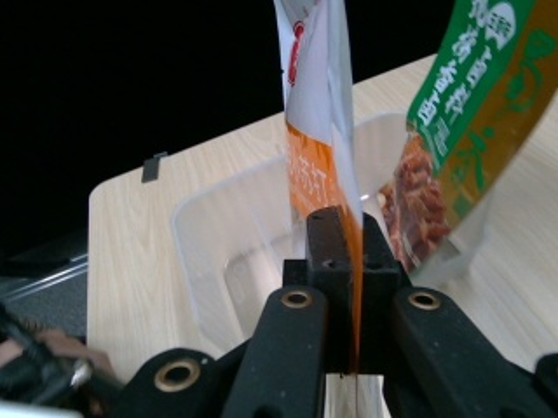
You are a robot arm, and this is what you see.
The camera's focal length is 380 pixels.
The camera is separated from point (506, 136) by 20.0 cm.
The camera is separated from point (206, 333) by 25.4 cm.
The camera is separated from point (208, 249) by 36.4 cm.
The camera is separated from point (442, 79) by 29.0 cm.
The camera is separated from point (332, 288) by 7.7 cm.
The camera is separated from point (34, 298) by 126.0 cm.
